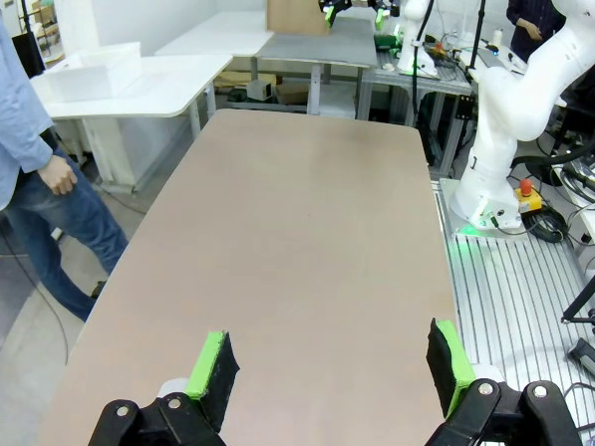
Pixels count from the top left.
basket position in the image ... (99, 70)
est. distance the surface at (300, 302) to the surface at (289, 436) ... 21.5 cm
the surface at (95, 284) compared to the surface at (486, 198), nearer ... The surface at (486, 198)
